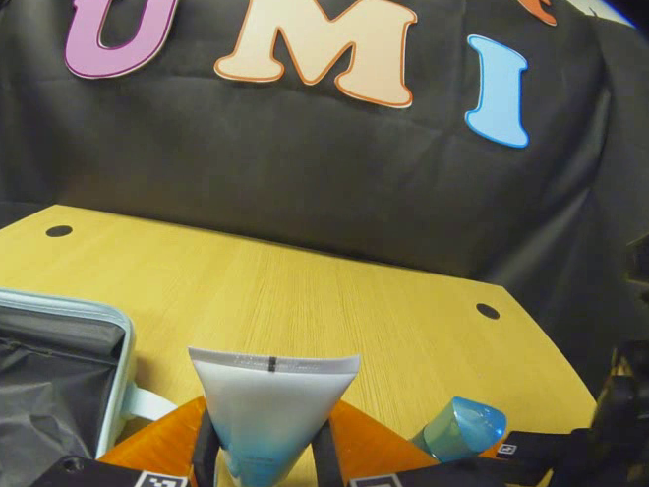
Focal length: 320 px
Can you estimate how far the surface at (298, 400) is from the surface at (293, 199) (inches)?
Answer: 19.3
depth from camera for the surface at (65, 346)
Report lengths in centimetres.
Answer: 18.8
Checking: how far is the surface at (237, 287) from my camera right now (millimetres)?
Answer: 420
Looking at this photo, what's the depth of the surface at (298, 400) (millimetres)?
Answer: 85
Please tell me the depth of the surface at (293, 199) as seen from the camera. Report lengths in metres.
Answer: 0.552
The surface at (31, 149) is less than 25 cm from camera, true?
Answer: No.
